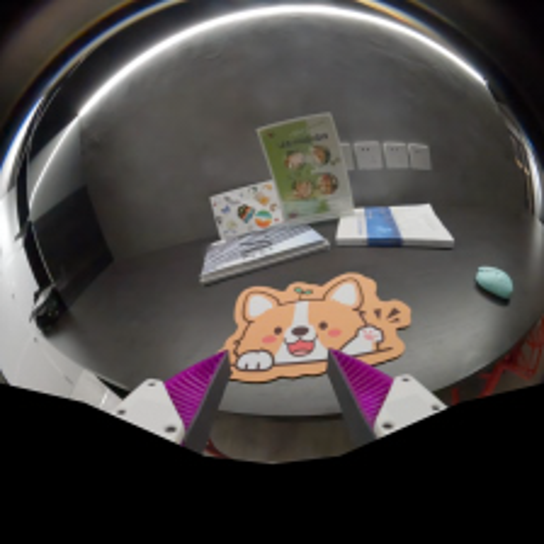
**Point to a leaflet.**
(244, 207)

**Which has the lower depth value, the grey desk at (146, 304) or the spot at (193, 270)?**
the grey desk at (146, 304)

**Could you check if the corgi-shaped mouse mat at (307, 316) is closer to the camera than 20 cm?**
no

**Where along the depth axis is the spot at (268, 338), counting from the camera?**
28.3 cm

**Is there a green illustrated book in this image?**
yes

